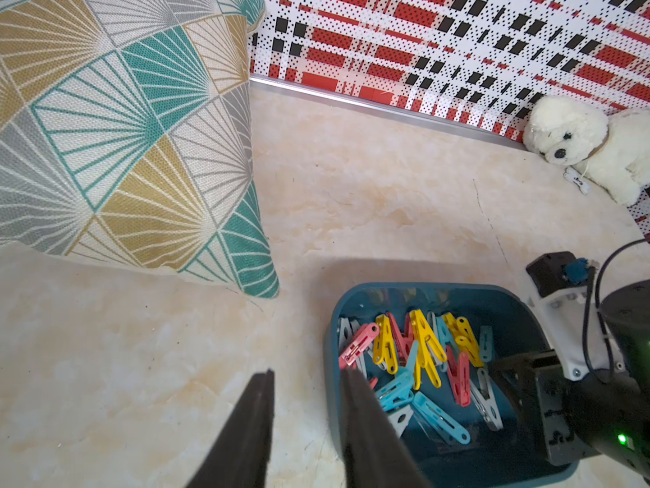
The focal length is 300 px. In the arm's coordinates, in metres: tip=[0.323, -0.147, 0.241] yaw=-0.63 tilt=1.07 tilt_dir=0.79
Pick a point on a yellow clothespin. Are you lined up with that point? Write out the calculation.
Yellow clothespin: pixel (382, 346)
Where the gripper would land, going straight down: (240, 412)
Gap right in the picture: about 0.140 m
Gap up in the picture: about 0.056 m
Picture right, in the arm's axes = (cos(yaw), sin(yaw)) = (cos(-0.63), sin(-0.63)) = (0.808, -0.589)
Picture up, in the arm's axes = (-sin(yaw), cos(yaw)) = (0.589, 0.808)
Move = gap right * picture right + gap up * picture up = 0.140 * (0.808, -0.589) + 0.056 * (0.589, 0.808) = (0.146, -0.037) m
Goal = tip + move = (0.323, -0.147) + (0.146, -0.037) = (0.469, -0.184) m
Length of the move = sqrt(0.146^2 + (-0.037)^2) = 0.151 m
Lined up (within 0.02 m)? 0.151 >= 0.02, so no
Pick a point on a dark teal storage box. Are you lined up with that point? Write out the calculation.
Dark teal storage box: pixel (496, 460)
Where the gripper would land, going straight down: (240, 412)
Gap right in the picture: about 0.256 m
Gap up in the picture: about -0.037 m
Picture right, in the arm's axes = (cos(yaw), sin(yaw)) = (cos(-0.63), sin(-0.63)) = (0.808, -0.589)
Picture up, in the arm's axes = (-sin(yaw), cos(yaw)) = (0.589, 0.808)
Move = gap right * picture right + gap up * picture up = 0.256 * (0.808, -0.589) + (-0.037) * (0.589, 0.808) = (0.185, -0.181) m
Goal = tip + move = (0.323, -0.147) + (0.185, -0.181) = (0.508, -0.328) m
Length of the move = sqrt(0.185^2 + (-0.181)^2) = 0.259 m
Lined up (within 0.02 m)? 0.259 >= 0.02, so no
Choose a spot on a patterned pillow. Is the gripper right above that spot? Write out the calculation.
Patterned pillow: pixel (58, 66)
Where the gripper would land, going straight down: (240, 412)
Gap right in the picture: about -0.161 m
Gap up in the picture: about 0.186 m
Picture right, in the arm's axes = (cos(yaw), sin(yaw)) = (cos(-0.63), sin(-0.63)) = (0.808, -0.589)
Picture up, in the arm's axes = (-sin(yaw), cos(yaw)) = (0.589, 0.808)
Move = gap right * picture right + gap up * picture up = -0.161 * (0.808, -0.589) + 0.186 * (0.589, 0.808) = (-0.021, 0.245) m
Goal = tip + move = (0.323, -0.147) + (-0.021, 0.245) = (0.302, 0.098) m
Length of the move = sqrt((-0.021)^2 + 0.245^2) = 0.246 m
Lined up (within 0.02 m)? 0.246 >= 0.02, so no
